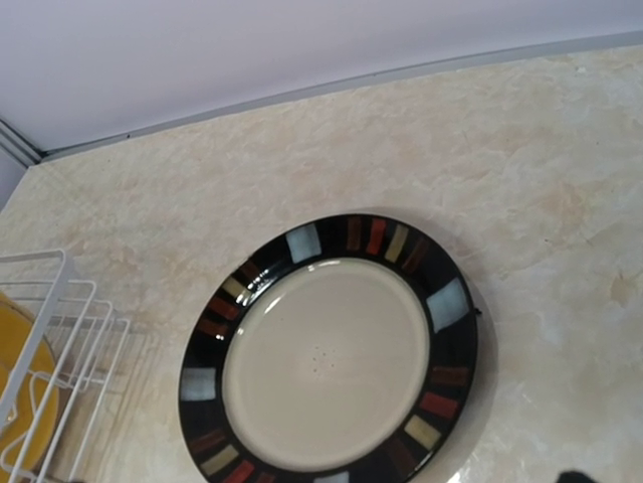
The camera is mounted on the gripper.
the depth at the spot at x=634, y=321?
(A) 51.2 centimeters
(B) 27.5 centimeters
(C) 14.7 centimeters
(B) 27.5 centimeters
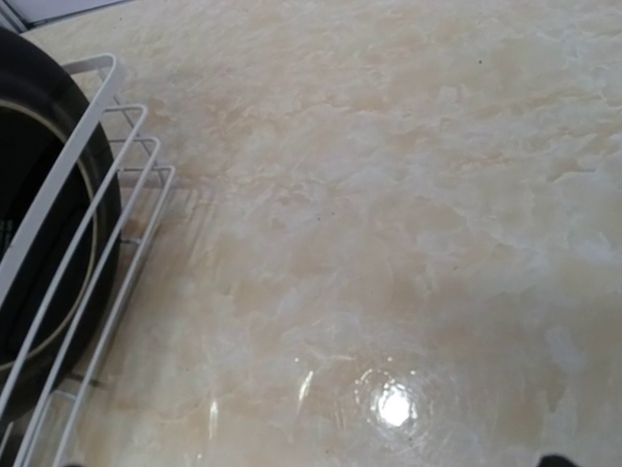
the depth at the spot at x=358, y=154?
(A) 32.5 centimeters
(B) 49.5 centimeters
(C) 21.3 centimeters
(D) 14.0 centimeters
(A) 32.5 centimeters
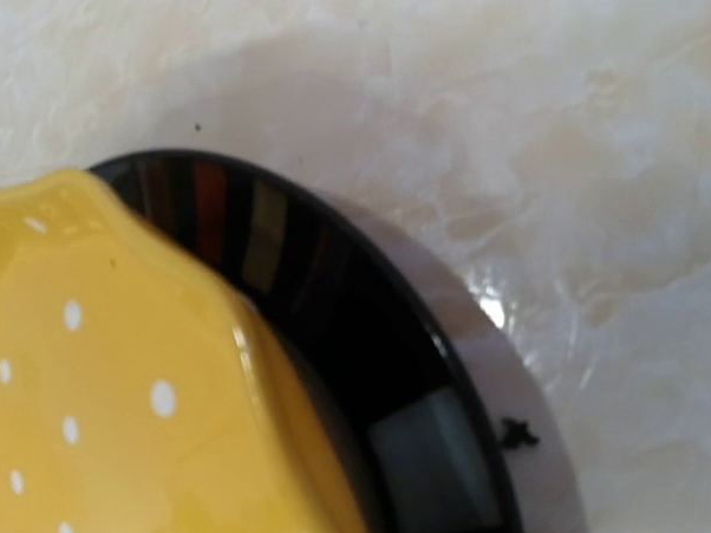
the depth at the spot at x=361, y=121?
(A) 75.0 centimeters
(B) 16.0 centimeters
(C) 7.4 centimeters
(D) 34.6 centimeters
(B) 16.0 centimeters
